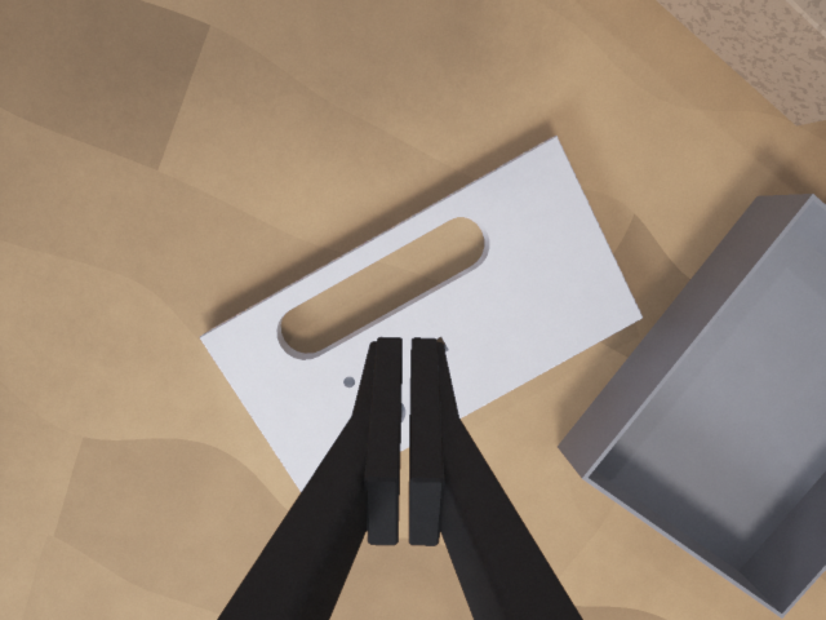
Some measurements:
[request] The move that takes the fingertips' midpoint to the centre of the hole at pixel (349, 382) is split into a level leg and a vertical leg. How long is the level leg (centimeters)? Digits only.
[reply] 3
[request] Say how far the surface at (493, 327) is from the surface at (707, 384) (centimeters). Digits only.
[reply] 10
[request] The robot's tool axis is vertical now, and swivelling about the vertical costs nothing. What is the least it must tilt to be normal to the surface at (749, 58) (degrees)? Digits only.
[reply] 90
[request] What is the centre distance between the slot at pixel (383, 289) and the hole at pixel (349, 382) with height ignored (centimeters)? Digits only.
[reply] 4
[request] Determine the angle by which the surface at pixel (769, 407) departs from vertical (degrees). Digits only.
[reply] 90
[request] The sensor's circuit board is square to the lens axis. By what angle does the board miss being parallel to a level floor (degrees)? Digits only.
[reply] 11
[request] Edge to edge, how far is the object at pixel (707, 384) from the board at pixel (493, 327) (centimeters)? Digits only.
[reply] 1
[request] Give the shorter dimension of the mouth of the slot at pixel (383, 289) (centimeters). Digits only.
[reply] 2
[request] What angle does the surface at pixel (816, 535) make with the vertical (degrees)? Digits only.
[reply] 0
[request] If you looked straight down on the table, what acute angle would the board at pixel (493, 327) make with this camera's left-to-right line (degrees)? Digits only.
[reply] 29
